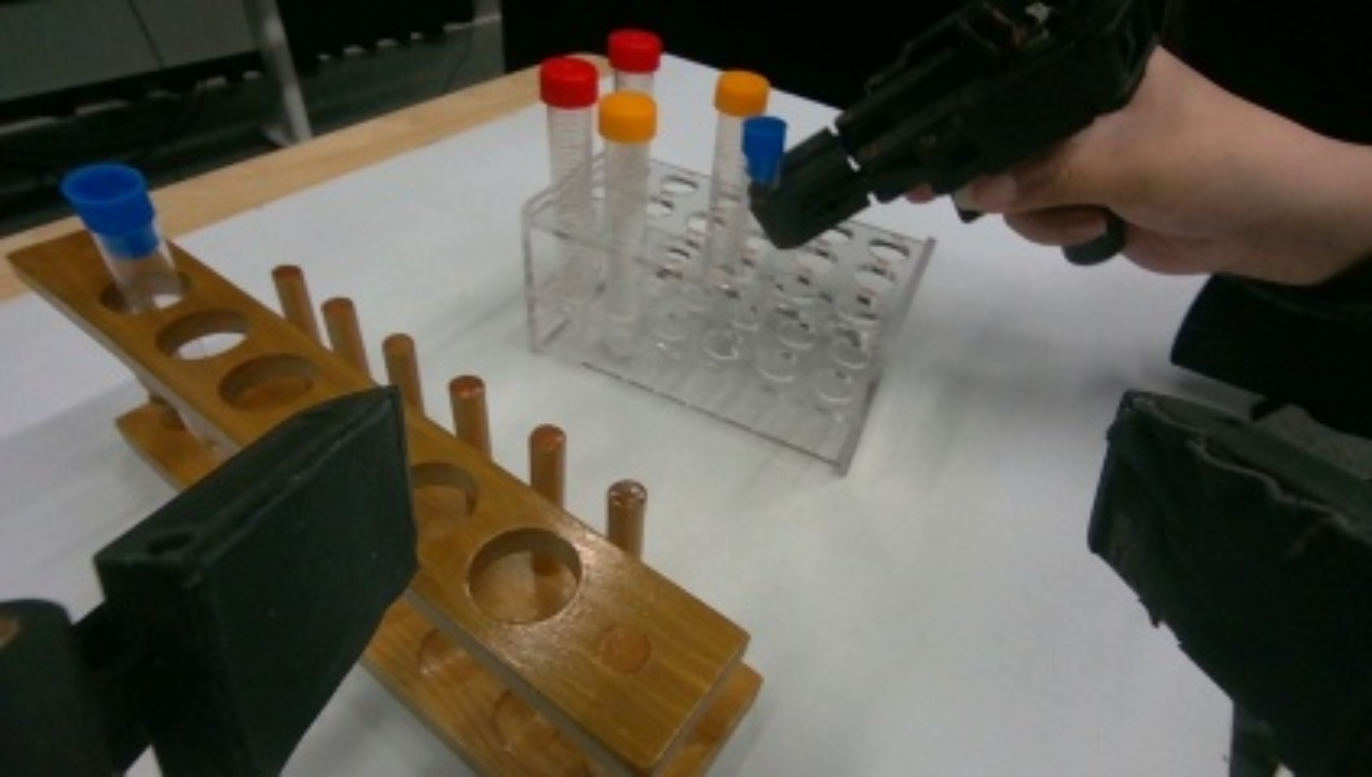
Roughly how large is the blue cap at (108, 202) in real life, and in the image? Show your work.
Real size ≈ 2.3 cm
Edge pixels: (96, 166), (127, 258)
Size in pixels = √((127 − 96)² + (258 − 166)²) = 97 px
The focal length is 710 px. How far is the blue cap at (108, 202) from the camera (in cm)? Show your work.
Distance = focal length × real size / size in pixels = 710 × 2.3 / 97 = 16.8 cm
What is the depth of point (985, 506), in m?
0.28
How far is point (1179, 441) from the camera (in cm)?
7.4
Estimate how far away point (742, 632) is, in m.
0.14
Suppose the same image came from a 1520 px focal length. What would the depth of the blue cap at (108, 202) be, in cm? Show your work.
Distance = focal length × real size / size in pixels = 1520 × 2.3 / 97 = 36.0 cm
